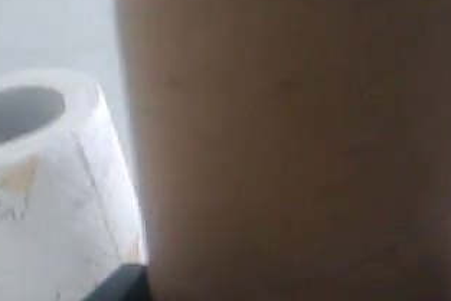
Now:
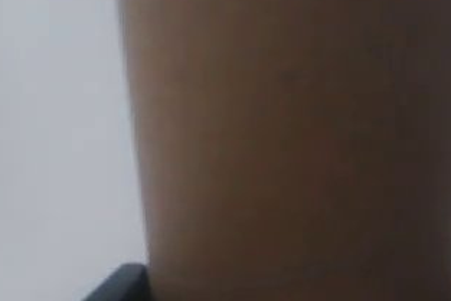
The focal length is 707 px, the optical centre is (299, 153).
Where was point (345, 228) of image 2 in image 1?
moved
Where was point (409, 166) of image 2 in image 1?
moved
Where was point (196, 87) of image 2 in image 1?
moved
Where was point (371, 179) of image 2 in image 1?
moved
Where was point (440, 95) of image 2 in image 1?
moved
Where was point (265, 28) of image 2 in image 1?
moved
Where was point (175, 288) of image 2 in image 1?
on the gripper
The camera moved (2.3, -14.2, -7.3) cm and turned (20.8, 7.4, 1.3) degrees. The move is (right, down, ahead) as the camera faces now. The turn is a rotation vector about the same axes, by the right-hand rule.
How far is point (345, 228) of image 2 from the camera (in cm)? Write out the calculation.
Match in image 1: it moved, so can't triangulate
Depth by eye ≈ 8.9 cm
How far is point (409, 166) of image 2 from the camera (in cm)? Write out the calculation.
Match in image 1: it moved, so can't triangulate
Depth by eye ≈ 8.4 cm
